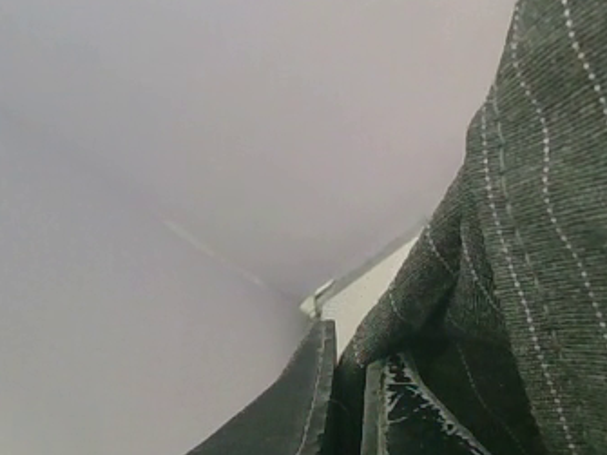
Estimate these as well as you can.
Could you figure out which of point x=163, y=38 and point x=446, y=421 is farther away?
Point x=163, y=38
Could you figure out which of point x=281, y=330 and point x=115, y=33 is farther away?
Point x=281, y=330
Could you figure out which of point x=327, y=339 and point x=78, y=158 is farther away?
Point x=78, y=158
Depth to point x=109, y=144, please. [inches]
29.9 inches
